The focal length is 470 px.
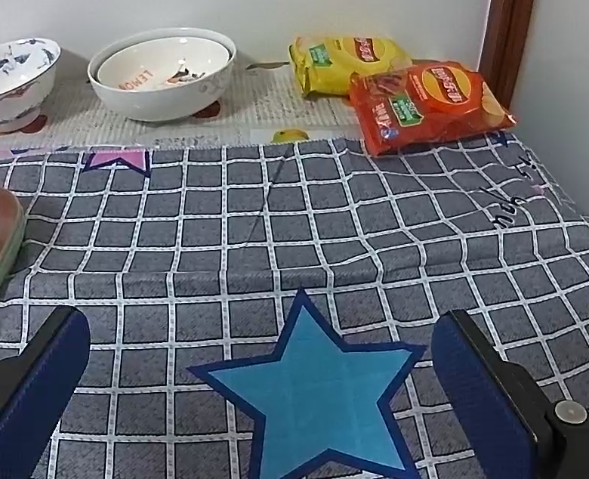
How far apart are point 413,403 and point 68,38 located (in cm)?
65.9

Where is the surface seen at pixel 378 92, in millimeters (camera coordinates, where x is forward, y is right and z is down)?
(507, 98, -165)

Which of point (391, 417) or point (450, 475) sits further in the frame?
point (391, 417)

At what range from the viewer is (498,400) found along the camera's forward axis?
0.281ft

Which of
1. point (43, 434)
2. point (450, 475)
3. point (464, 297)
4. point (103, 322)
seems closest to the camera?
point (43, 434)

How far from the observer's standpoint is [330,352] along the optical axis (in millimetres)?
347

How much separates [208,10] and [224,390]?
531 millimetres

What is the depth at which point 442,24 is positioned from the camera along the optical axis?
26.68 inches

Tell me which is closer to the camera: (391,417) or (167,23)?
(391,417)

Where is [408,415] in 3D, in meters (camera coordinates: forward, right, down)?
(0.308, 0.082, 0.125)

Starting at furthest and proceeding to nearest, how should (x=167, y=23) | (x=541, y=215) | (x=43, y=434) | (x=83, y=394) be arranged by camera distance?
(x=167, y=23)
(x=541, y=215)
(x=83, y=394)
(x=43, y=434)

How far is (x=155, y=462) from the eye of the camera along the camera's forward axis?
279 mm

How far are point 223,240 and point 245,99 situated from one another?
25.4cm

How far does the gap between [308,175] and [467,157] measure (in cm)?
19.8

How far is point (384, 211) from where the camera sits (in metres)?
0.450

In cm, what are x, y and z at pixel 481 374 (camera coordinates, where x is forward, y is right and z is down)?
(9.3, 4.1, 3.0)

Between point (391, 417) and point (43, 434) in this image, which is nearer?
point (43, 434)

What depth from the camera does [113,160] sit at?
1.597 feet

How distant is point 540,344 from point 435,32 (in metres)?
0.547

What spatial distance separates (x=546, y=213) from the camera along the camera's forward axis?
42.9 cm

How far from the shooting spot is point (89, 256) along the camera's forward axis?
397mm

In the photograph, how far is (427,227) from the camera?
0.431 m

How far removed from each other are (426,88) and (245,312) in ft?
1.105
